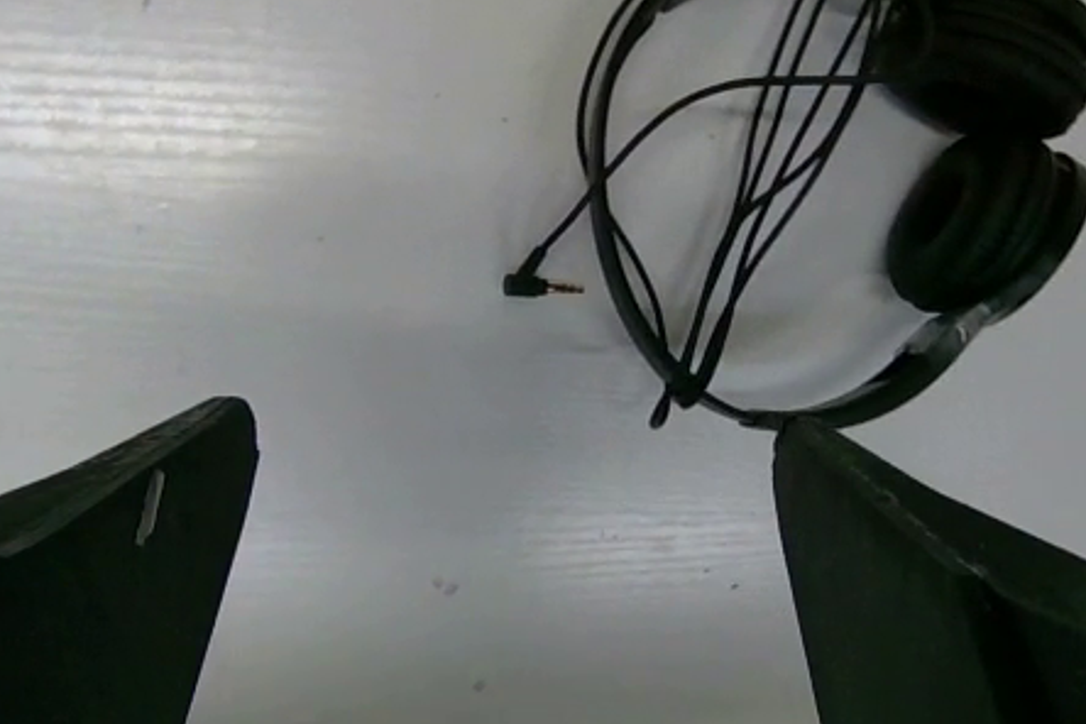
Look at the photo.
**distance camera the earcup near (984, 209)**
Roughly 306mm.

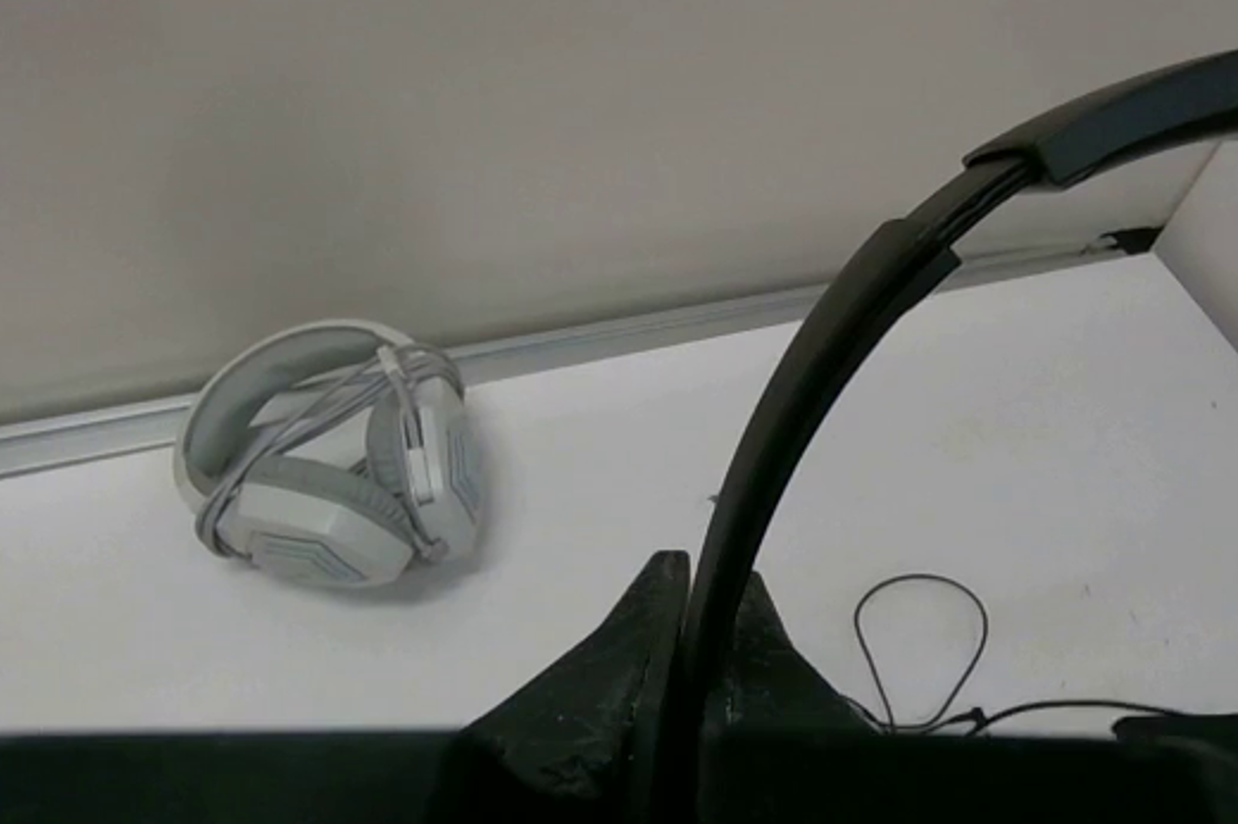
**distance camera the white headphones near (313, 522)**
Roughly 511mm.

